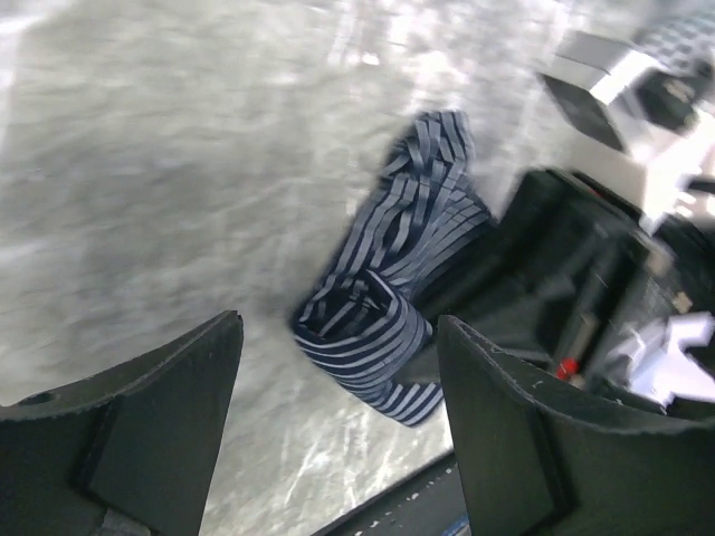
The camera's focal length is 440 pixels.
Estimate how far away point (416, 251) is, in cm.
22.1
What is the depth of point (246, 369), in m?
0.196
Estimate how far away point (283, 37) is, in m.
0.172
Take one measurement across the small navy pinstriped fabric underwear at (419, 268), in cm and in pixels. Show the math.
Real span ≈ 12.8 cm
Endpoints: (347, 390), (471, 182)
Apparent span = √((471 - 347)² + (390 - 182)²) = 242 px
